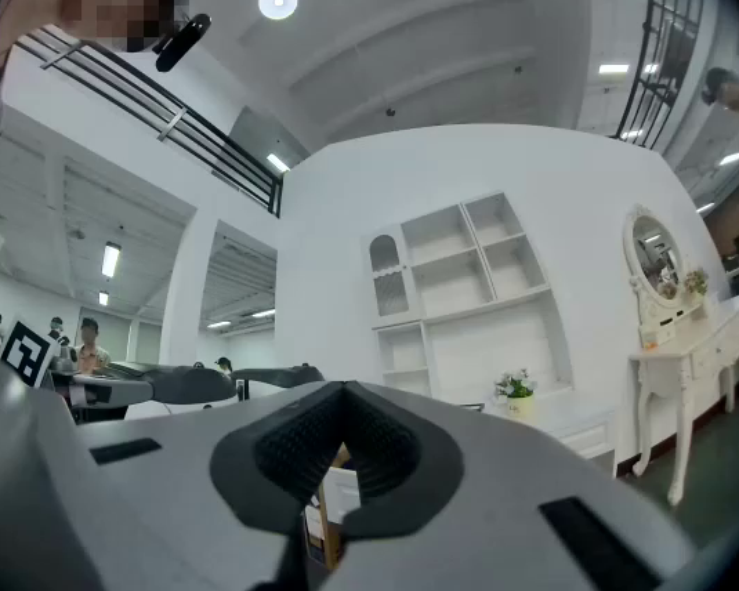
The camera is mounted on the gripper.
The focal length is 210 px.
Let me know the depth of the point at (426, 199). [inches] 62.7
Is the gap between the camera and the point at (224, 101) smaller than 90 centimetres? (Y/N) N
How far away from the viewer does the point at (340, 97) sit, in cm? 339.4
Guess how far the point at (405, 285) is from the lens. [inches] 48.2
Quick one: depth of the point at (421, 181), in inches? 65.0
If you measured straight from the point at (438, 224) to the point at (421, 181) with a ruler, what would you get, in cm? 56.3
